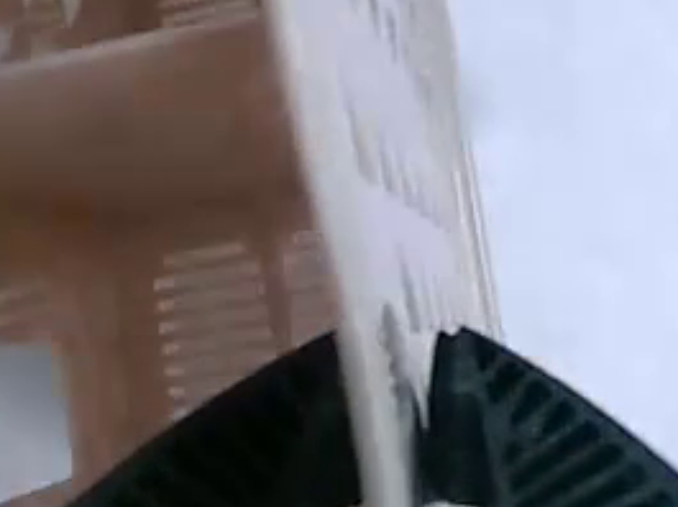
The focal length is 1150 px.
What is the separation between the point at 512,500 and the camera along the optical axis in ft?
0.336

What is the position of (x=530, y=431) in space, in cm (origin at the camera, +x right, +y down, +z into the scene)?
(1.9, 1.7, 11.3)

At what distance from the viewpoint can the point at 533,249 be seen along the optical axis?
26.3 cm

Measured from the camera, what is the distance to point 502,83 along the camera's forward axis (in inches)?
10.49

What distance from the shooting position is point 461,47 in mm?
265

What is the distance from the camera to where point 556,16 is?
27.2 centimetres

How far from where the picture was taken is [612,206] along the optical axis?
0.269 metres

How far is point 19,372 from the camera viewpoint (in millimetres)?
233

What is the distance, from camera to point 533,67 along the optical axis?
0.883ft

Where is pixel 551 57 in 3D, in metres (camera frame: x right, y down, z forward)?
(0.051, -0.047, 0.271)

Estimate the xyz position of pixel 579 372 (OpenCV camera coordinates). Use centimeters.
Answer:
(5.5, 2.7, 26.2)

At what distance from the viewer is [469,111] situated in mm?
263
